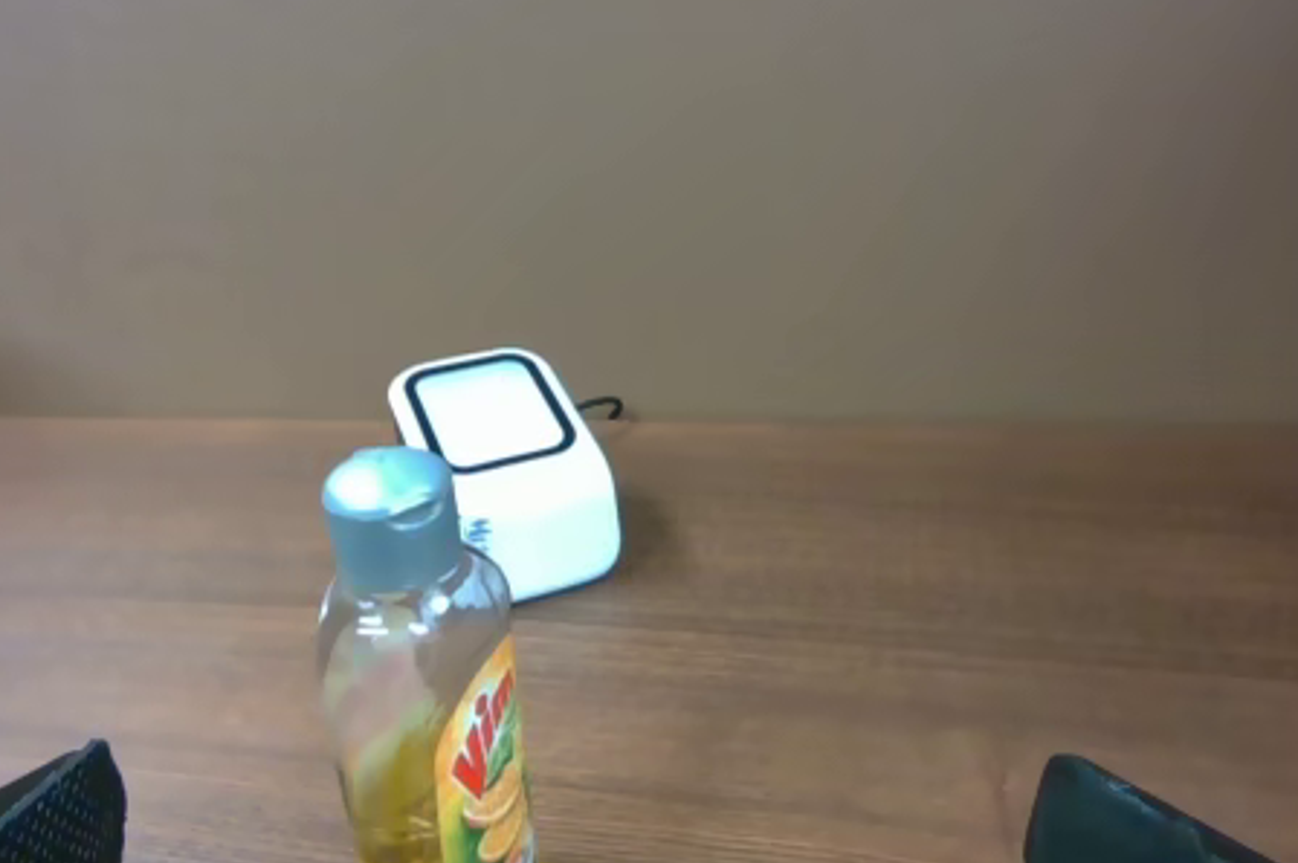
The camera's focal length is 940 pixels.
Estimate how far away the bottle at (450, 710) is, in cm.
23.5
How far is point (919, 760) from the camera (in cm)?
34.6
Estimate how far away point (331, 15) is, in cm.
55.5
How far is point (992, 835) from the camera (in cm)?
31.4
